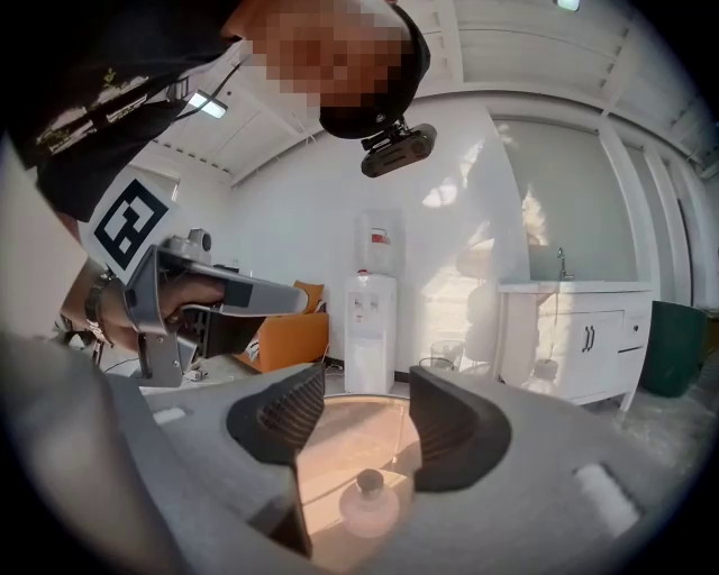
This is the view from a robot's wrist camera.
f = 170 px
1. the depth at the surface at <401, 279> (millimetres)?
1320
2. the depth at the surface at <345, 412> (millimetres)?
418
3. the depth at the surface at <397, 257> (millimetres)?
1339
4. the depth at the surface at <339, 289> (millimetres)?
1539
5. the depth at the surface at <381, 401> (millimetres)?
432
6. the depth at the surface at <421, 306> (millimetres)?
1250
